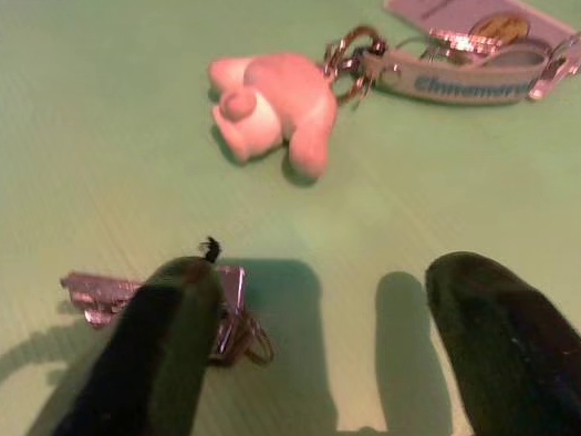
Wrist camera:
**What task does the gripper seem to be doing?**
Reaching for a small metallic object

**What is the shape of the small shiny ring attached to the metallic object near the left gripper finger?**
Round loop

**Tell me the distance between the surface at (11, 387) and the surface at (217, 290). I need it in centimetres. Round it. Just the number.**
6

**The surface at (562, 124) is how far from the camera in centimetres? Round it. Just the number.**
17

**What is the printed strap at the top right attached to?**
The strap is joined by metal rings to a pink and white figurine.

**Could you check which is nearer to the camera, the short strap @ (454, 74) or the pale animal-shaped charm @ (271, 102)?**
pale animal-shaped charm

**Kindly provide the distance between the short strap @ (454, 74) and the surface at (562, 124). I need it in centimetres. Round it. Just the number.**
5

